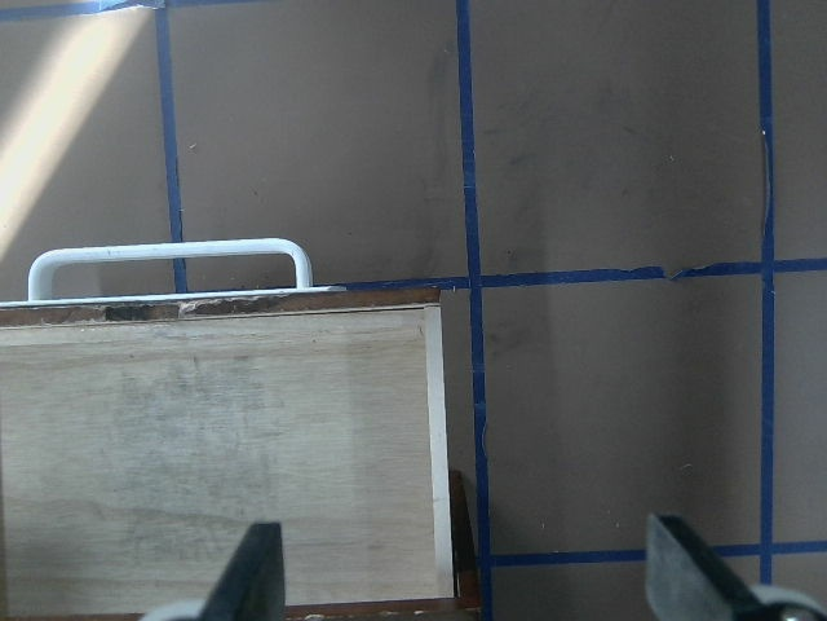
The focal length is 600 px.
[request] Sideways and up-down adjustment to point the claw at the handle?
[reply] 23.3 cm left, then 6.1 cm up
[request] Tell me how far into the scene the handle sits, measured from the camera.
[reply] about 35.1 cm
